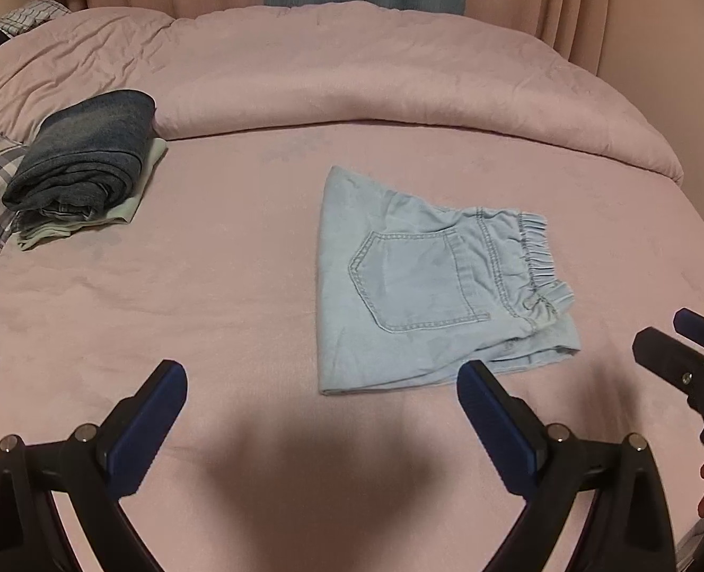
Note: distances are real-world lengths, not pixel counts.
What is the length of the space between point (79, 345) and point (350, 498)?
10.60 inches

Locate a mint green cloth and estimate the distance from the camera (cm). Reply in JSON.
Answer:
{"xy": [134, 205], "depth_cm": 32.6}

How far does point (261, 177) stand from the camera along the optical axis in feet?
1.214

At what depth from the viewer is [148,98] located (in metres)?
0.355

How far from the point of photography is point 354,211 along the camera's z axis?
0.280m

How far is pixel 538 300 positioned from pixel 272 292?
227 millimetres

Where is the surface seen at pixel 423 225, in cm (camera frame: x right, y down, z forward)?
(6.8, -5.6, 30.0)

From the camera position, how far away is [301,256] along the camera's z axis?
299 mm

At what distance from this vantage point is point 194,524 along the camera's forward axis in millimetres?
157

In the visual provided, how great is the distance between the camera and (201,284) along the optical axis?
0.274 meters

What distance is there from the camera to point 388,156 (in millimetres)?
405

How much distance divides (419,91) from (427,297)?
0.335 m

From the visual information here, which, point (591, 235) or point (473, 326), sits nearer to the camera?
point (473, 326)

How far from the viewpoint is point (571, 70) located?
24.84 inches

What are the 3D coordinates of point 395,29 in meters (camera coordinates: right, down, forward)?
(0.125, -0.637, 0.627)

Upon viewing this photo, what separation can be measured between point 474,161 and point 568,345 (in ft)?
0.939

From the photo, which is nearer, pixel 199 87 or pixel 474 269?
pixel 474 269

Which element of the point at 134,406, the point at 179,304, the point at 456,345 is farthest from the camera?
the point at 179,304
